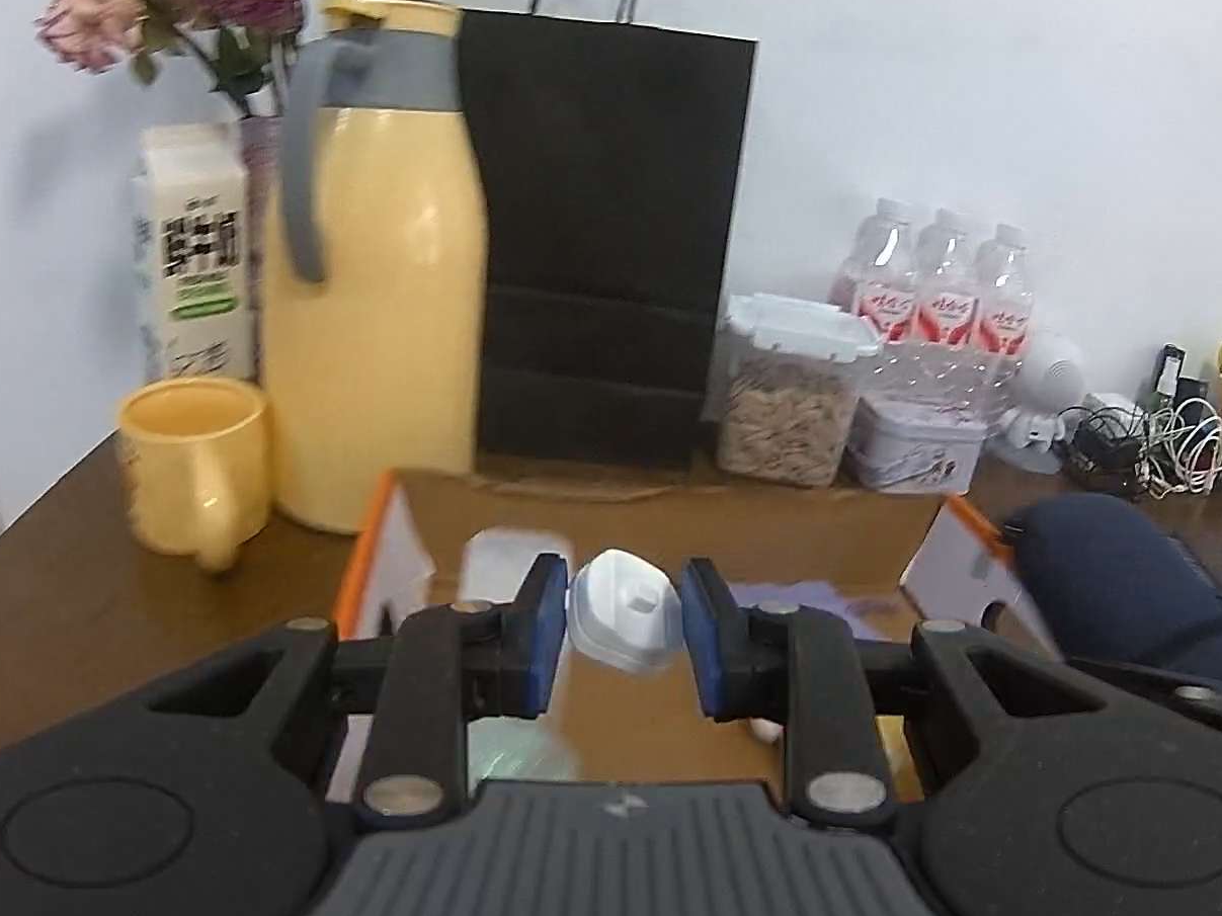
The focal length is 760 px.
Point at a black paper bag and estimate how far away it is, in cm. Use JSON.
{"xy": [607, 135], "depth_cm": 51.6}
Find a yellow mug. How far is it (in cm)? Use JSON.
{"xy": [208, 500], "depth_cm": 34.2}
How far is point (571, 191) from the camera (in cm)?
52.9
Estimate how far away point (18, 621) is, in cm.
29.1
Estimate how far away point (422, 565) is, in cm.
38.8
